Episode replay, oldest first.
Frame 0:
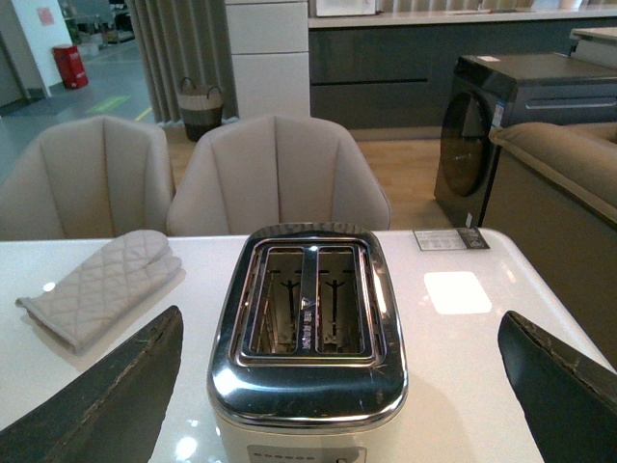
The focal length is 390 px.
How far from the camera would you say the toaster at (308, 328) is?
0.312 m
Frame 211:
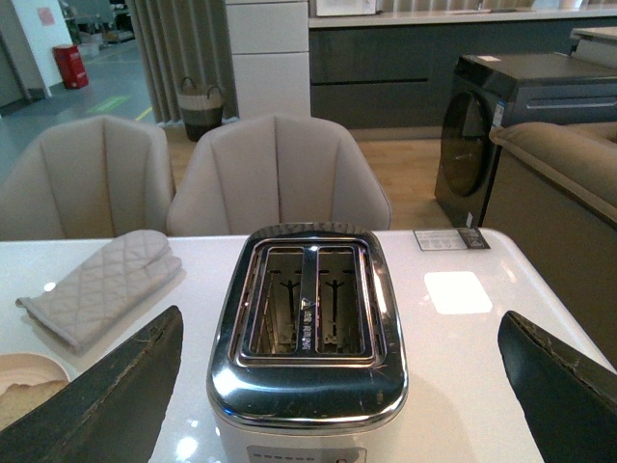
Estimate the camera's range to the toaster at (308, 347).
0.297 m
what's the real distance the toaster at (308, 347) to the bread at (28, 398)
0.353 m
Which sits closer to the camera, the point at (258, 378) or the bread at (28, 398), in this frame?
The point at (258, 378)
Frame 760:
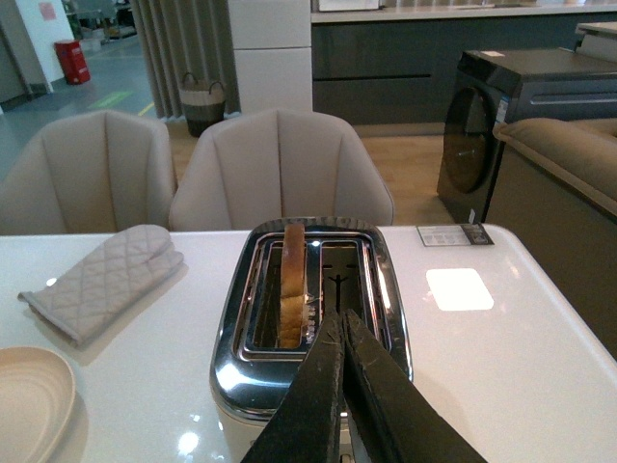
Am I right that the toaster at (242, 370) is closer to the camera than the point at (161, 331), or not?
Yes
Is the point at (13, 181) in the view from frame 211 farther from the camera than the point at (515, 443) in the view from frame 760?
Yes
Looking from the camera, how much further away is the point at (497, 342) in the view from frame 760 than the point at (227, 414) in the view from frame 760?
0.273 m
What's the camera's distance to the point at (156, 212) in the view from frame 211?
0.874 m
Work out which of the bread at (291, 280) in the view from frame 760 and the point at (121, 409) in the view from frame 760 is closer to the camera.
The bread at (291, 280) in the view from frame 760
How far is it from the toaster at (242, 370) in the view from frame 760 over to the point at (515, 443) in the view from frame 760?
0.334 m
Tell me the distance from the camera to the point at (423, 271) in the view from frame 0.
0.675 m
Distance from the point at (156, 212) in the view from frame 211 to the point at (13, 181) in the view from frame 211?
0.357 m
